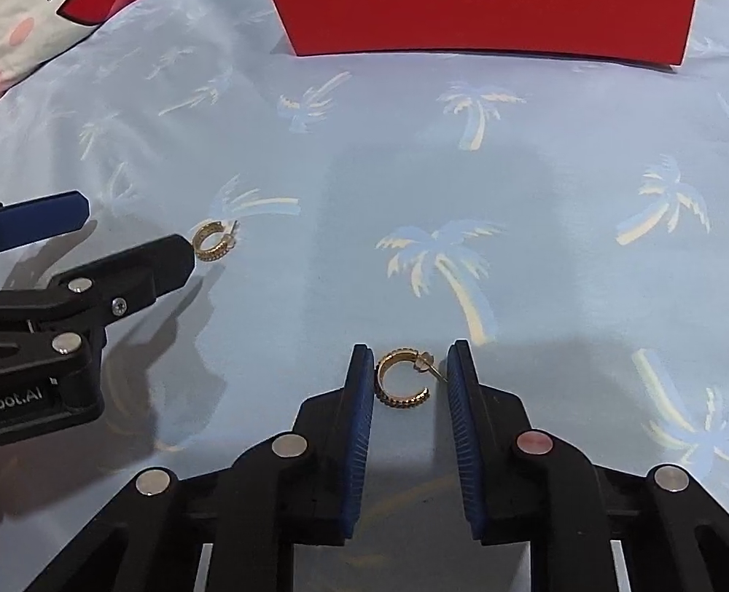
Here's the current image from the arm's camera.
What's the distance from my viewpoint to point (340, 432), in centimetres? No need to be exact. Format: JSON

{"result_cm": 9}

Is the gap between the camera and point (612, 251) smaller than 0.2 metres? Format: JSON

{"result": true}

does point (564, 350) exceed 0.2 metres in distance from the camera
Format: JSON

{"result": false}

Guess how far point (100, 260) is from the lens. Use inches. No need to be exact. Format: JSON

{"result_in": 5}

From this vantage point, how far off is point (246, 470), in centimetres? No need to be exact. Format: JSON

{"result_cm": 7}

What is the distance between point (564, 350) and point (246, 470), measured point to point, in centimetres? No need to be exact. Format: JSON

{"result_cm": 10}

